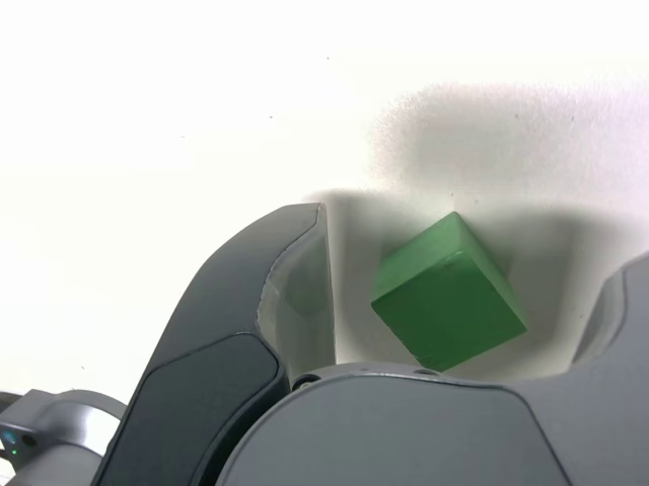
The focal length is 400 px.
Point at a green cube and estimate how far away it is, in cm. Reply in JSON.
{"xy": [442, 296], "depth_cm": 13.8}
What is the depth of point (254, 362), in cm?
7.0
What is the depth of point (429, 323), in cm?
14.3
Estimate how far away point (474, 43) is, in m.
0.140
